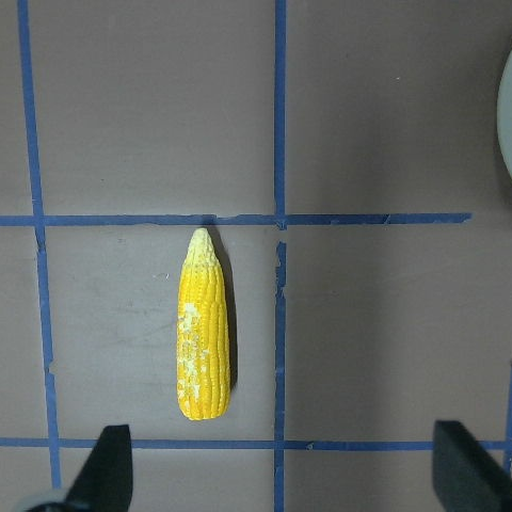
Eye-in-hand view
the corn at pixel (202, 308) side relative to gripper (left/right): Left
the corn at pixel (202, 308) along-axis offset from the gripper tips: 29.4 cm
